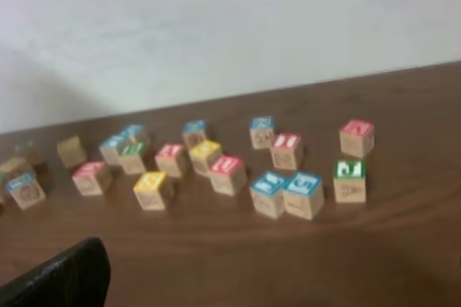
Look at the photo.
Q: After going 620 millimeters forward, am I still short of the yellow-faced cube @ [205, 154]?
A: no
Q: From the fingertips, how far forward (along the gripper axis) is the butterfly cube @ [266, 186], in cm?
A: 22.3
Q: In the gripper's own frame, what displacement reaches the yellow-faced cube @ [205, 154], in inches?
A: left: 3.4, down: 4.7, forward: 11.7
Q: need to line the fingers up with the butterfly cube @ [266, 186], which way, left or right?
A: left
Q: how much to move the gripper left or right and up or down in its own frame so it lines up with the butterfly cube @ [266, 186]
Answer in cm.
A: left: 1.2, down: 11.7
